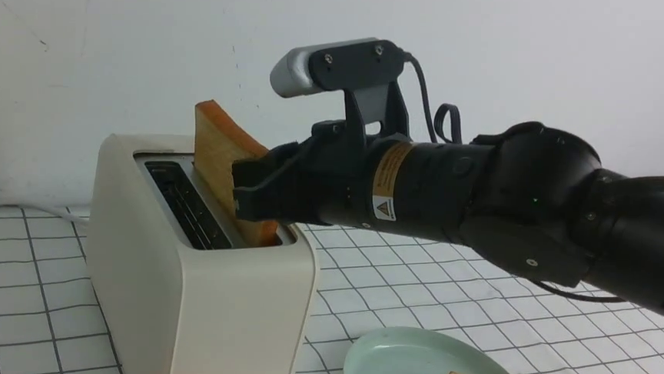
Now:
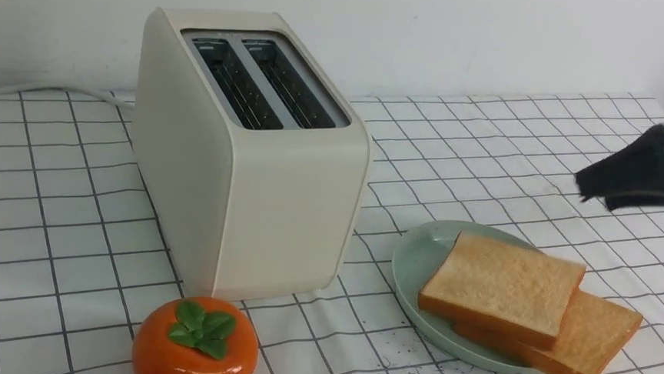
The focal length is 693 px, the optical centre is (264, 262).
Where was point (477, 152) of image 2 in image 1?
[422, 258]
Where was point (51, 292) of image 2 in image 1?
out of view
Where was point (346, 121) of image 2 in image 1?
[292, 239]
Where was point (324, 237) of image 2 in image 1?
[274, 351]
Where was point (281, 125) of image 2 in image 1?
[230, 244]
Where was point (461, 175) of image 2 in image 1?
[408, 280]
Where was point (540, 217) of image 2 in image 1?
[485, 320]
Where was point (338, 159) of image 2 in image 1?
[284, 277]
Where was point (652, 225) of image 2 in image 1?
[591, 326]
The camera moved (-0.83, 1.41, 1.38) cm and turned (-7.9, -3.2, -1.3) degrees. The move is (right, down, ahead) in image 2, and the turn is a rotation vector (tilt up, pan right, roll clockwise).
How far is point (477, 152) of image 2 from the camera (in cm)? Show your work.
In image 1: (422, 258)
Lens distortion: small
Corrected for the turn = (422, 258) rotated by (7.9, 3.2, 1.3) degrees = (466, 165)
Shift in y = 165 − 152 = 13 px
Pixels from centre = 165 − 262 = -97 px
Depth = (focal length × move down − pixels from centre × move ahead) ÷ shift = (693 × 1.41 − (-97) × 1.38) ÷ 13 = (977.13 − (-133.86)) ÷ 13 = 1110.99 ÷ 13 = 85.5 cm
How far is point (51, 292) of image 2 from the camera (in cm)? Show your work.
In image 1: out of view, so can't triangulate
Estimated depth ≈ 55.0 cm
